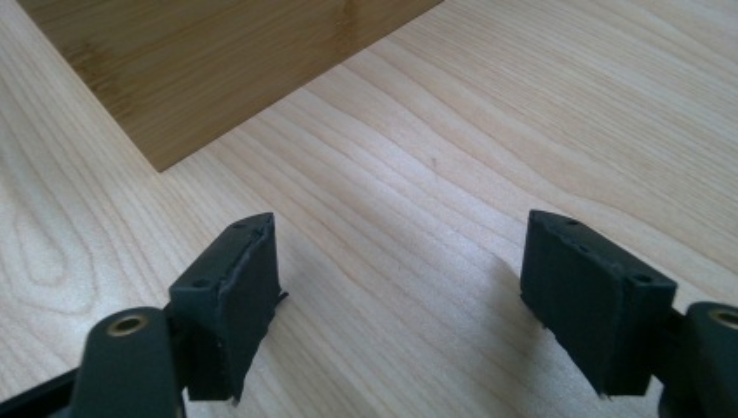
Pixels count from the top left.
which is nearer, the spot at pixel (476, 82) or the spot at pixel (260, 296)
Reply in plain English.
Looking at the spot at pixel (476, 82) and the spot at pixel (260, 296), what sits nearer the lens is the spot at pixel (260, 296).
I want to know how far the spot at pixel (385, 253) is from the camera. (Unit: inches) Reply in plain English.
The spot at pixel (385, 253) appears at a camera distance of 4.3 in.
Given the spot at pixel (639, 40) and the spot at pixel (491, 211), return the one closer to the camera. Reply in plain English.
Out of the spot at pixel (639, 40) and the spot at pixel (491, 211), closest to the camera is the spot at pixel (491, 211).
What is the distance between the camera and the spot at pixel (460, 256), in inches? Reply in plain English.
In this image, the depth of the spot at pixel (460, 256) is roughly 4.3 in.
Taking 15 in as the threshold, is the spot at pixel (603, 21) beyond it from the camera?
no
